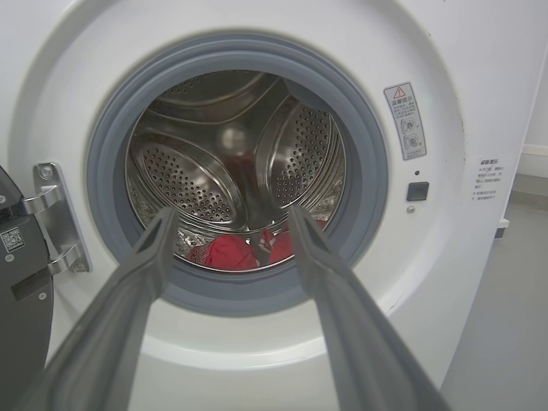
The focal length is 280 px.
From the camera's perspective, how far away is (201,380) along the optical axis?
0.419 m

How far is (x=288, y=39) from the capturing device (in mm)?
267

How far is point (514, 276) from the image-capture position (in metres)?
0.935

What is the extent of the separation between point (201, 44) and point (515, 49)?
11.62 inches

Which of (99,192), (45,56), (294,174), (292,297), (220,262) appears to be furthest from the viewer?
(294,174)

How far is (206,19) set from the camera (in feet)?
0.813

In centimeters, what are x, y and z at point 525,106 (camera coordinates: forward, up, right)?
(30.3, 10.0, 25.2)

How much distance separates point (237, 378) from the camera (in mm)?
424

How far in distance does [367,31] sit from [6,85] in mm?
345

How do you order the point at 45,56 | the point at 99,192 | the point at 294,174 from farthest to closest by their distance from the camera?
the point at 294,174 → the point at 99,192 → the point at 45,56

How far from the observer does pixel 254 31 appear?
25.8cm

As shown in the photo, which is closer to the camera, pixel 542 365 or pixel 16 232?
pixel 16 232

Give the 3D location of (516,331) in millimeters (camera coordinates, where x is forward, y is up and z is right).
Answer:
(750, -311, 593)

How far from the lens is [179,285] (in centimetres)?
37.6

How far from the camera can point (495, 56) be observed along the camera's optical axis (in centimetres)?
27.8

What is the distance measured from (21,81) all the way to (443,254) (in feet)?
1.622

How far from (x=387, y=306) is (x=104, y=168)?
0.397 metres

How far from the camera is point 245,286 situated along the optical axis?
43.2 centimetres

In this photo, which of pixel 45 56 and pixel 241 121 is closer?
pixel 45 56

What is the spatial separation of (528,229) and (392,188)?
3.856ft

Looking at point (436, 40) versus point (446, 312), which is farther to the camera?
point (446, 312)

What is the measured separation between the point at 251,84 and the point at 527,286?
97.4 cm

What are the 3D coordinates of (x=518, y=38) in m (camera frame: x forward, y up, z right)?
(0.274, 0.155, 0.226)
